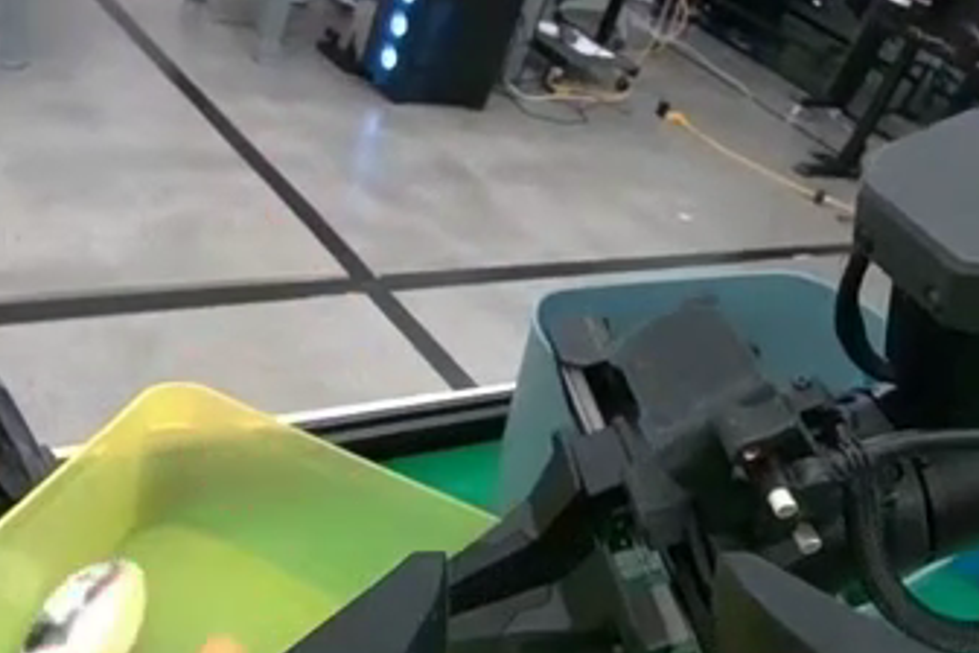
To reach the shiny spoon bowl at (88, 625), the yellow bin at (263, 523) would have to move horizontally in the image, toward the left.
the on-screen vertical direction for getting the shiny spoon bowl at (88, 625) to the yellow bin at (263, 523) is up
